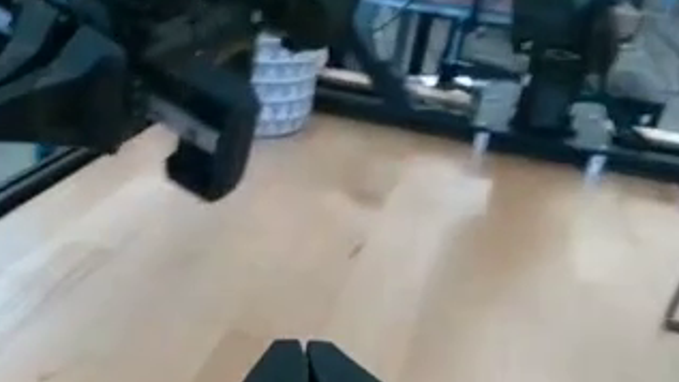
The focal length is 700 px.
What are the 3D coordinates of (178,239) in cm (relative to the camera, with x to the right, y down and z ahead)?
(-10.7, 3.2, 45.2)

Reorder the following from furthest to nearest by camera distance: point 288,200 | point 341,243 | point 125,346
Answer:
point 288,200, point 341,243, point 125,346

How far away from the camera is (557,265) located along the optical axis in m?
0.506

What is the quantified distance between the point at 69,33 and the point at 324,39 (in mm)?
174

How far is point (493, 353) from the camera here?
39.2 centimetres

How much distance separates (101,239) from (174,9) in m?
0.172

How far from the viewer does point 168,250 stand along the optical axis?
0.437m

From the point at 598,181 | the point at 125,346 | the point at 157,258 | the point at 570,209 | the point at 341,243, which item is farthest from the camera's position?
the point at 598,181

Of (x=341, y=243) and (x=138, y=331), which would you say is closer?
(x=138, y=331)

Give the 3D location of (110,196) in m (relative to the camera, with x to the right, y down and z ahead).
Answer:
(-0.169, 0.004, 0.497)

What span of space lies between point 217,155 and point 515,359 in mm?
200

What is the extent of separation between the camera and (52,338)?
0.337 m

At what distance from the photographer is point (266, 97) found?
0.638 metres

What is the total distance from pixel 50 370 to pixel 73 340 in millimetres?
26

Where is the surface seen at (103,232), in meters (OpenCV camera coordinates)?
(-0.157, 0.027, 0.445)

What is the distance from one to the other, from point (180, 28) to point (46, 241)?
172 millimetres

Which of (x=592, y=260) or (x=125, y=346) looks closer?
(x=125, y=346)

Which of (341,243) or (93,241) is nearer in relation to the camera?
(93,241)

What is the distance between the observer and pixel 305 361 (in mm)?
94

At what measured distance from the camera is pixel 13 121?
0.964ft

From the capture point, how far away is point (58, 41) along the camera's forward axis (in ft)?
1.047

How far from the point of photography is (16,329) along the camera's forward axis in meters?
0.337

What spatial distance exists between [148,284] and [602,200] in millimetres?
411
